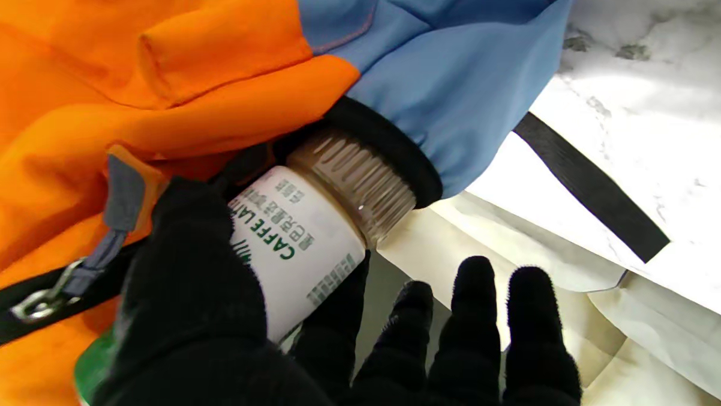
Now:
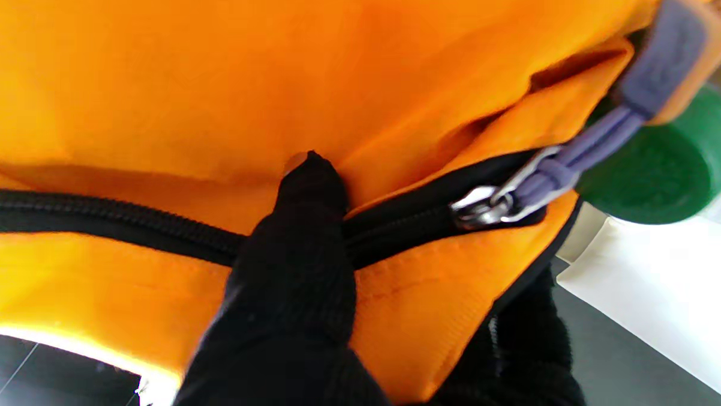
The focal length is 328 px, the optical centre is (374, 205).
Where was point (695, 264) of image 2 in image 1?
[461, 233]
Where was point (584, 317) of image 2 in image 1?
[391, 276]
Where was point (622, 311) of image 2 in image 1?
[415, 269]
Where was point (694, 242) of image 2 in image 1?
[461, 218]
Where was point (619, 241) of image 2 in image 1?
[419, 217]
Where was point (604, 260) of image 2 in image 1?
[409, 232]
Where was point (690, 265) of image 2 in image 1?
[458, 234]
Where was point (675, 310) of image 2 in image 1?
[445, 267]
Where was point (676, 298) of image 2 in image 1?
[447, 258]
